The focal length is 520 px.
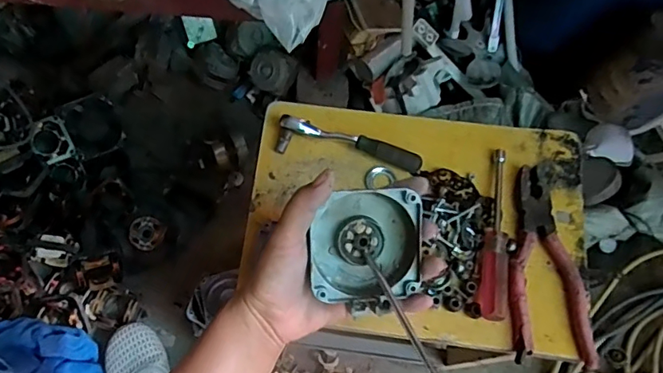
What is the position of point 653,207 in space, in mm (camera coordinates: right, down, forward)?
(539, 38, 948)

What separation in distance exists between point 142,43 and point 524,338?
2.827 feet

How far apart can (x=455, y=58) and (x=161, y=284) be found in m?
0.72

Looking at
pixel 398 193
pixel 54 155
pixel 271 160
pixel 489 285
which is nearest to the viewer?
pixel 398 193

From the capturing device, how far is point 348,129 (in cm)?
56.4

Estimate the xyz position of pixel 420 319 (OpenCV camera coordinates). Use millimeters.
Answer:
(82, 128, 502)

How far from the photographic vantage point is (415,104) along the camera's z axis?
0.97 m

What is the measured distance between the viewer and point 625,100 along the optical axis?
966 mm

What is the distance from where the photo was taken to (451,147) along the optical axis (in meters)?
0.57

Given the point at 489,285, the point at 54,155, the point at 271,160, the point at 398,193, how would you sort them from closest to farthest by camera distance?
1. the point at 398,193
2. the point at 489,285
3. the point at 271,160
4. the point at 54,155

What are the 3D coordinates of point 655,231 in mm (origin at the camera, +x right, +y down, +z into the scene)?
(542, 79, 947)

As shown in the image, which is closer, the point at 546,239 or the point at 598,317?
the point at 546,239

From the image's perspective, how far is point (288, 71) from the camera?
1.00 metres

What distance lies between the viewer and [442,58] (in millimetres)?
990

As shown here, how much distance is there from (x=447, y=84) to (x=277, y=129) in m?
0.65

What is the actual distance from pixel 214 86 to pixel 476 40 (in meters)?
0.53

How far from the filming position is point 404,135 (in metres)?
0.56

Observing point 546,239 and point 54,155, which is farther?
point 54,155

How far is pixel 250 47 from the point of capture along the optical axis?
1025mm

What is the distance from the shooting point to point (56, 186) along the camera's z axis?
87.7 cm

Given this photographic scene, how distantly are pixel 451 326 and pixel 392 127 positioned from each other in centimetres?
21.1

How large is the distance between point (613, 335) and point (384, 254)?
724 millimetres

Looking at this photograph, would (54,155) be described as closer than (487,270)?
No
